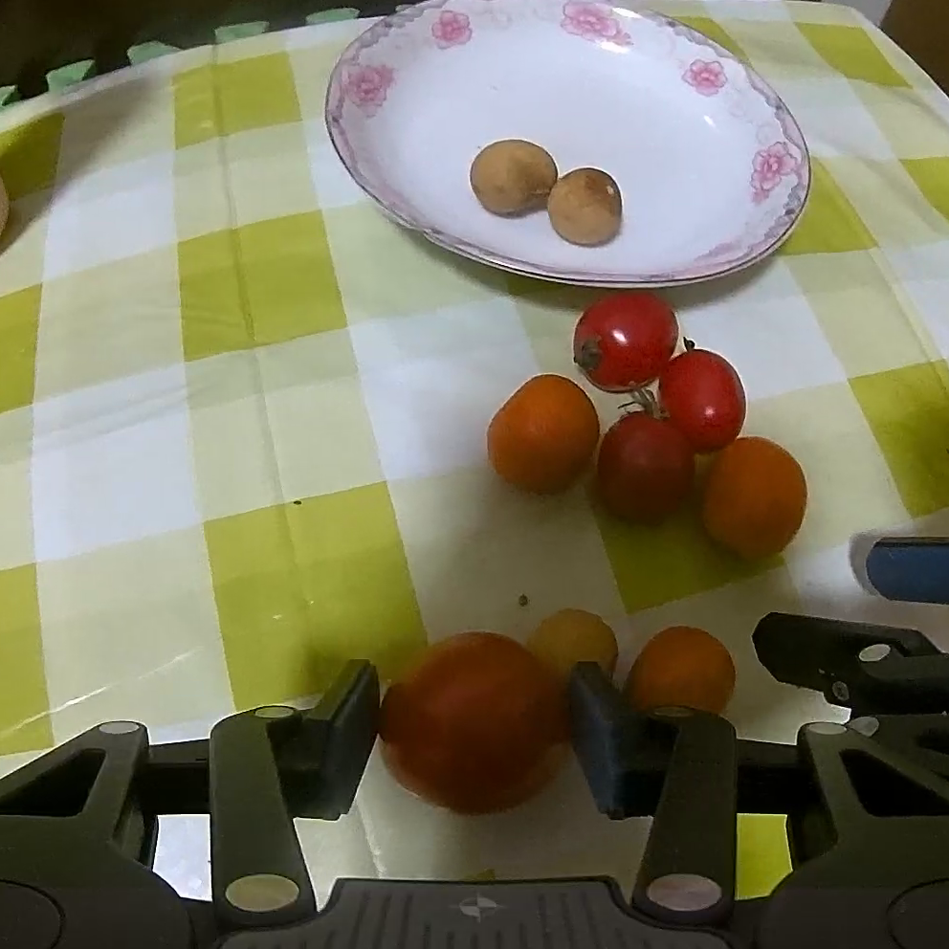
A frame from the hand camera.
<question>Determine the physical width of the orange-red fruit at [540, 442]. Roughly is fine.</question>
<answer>0.03 m.</answer>
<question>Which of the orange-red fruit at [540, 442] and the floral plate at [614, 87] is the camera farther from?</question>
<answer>The floral plate.</answer>
